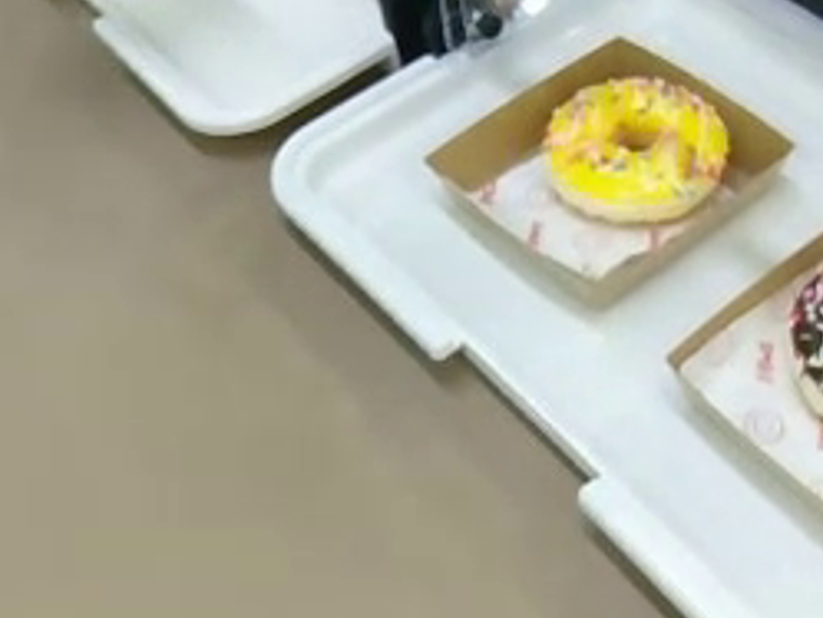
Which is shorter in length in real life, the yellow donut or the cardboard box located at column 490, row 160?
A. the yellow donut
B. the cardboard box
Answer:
A.
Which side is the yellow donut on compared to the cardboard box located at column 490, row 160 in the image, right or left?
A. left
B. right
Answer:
B.
